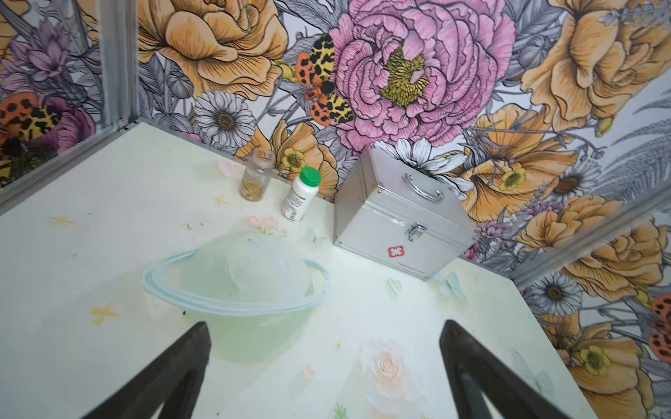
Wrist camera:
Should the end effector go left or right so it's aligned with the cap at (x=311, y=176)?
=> left
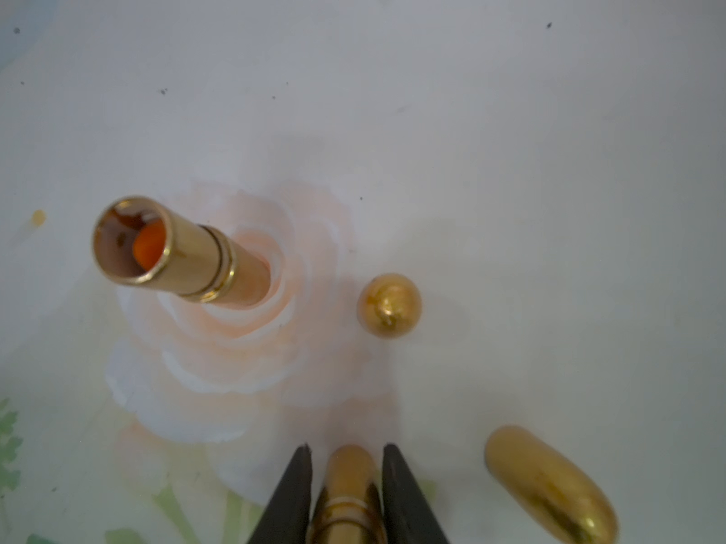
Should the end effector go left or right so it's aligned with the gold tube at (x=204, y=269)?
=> left
